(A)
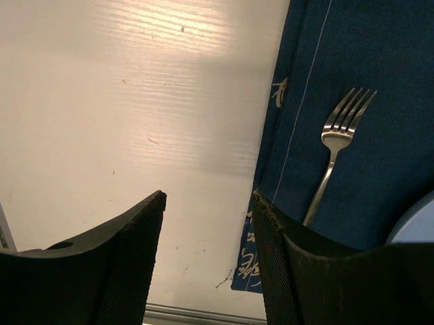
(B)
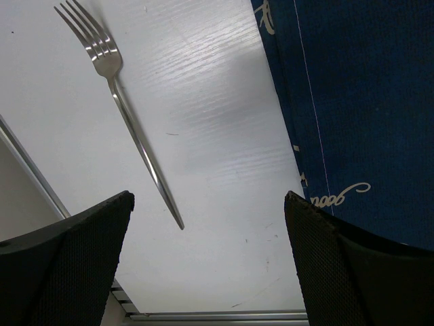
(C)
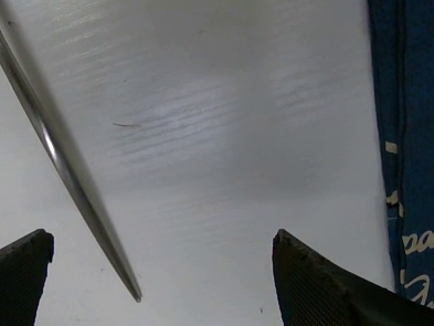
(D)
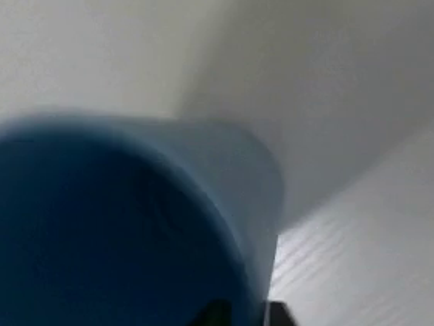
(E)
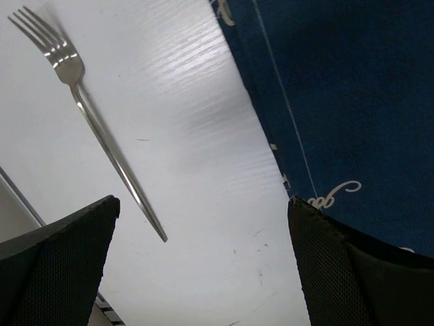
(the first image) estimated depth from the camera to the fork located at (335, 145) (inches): 9.1
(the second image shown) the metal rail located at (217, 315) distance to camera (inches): 14.0
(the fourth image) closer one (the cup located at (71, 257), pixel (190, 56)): cup located at (71, 257)
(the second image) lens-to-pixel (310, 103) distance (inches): 7.8
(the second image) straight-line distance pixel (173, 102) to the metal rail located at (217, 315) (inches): 11.4
